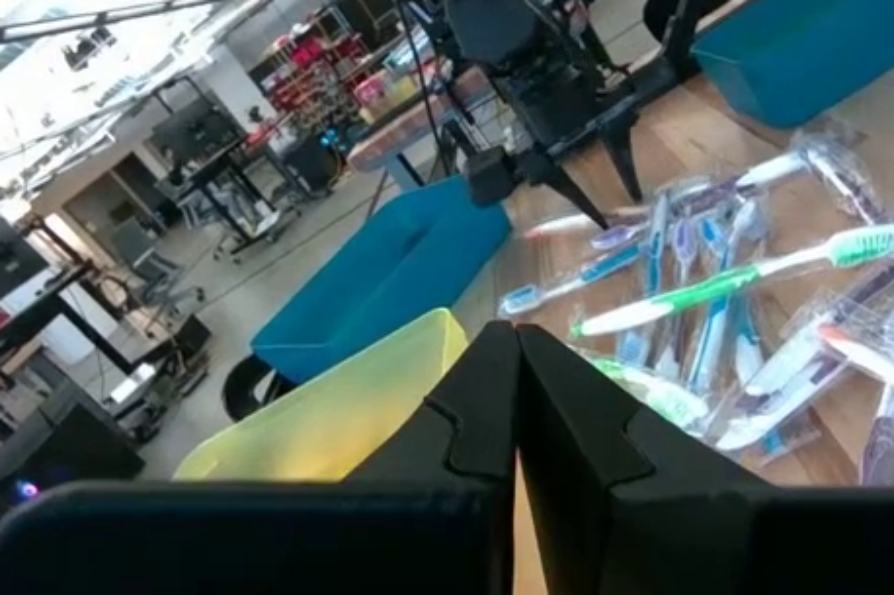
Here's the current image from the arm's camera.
[request] one word, left or right: which side of the yellow bin near [309, 437] is the green toothbrush near [859, 244] on in the picture?
[reply] right
[request] If a person carried the yellow bin near [309, 437] to the green toothbrush near [859, 244], would they be moving it farther from the camera or closer to the camera?
[reply] closer
[request] in the photo, does the green toothbrush near [859, 244] have to go down or up to get to the yellow bin near [309, 437]?
[reply] down
